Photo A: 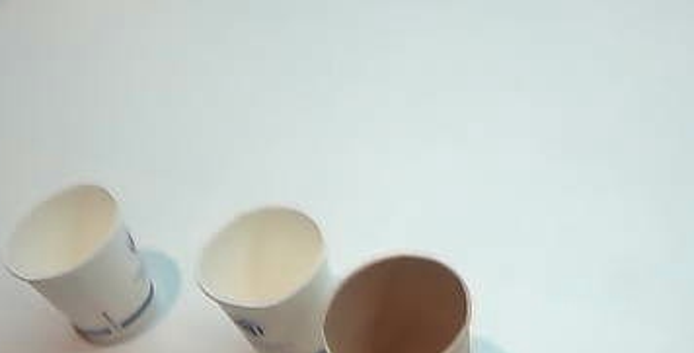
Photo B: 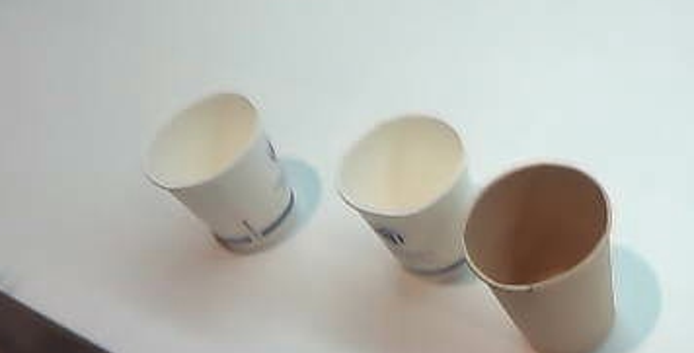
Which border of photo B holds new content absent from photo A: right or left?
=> left
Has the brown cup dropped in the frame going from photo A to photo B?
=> no
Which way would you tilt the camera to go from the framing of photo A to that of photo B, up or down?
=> down
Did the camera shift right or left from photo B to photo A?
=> right
